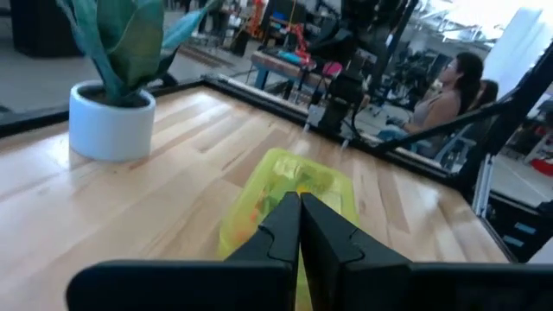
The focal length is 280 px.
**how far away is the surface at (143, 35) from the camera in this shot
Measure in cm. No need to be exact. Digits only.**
28

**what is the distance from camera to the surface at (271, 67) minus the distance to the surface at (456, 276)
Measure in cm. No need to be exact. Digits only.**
158

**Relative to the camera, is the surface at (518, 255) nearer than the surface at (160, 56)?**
no

